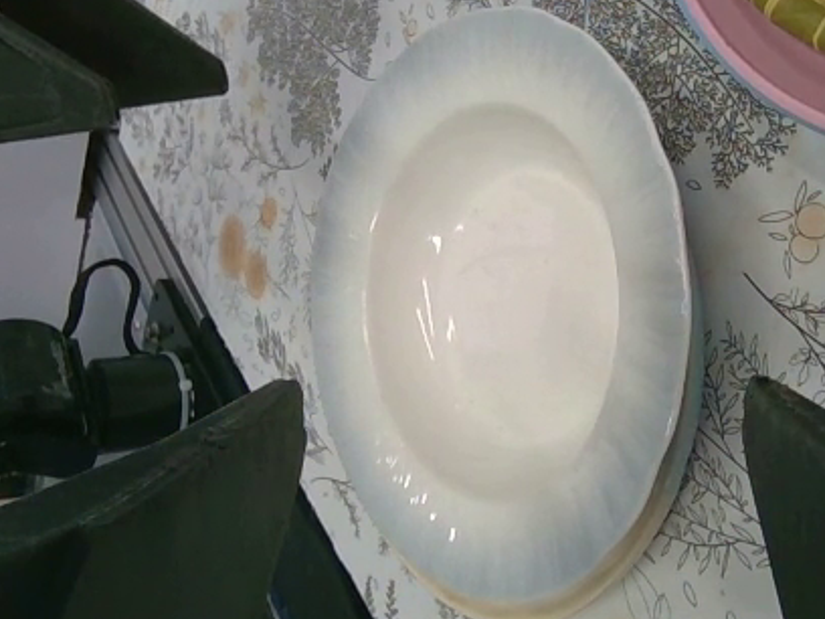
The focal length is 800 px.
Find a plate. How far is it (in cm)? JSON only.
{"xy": [500, 296], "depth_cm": 28.0}
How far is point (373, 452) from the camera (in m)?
0.29
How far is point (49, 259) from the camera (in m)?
0.75
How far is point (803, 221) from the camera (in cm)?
21.3
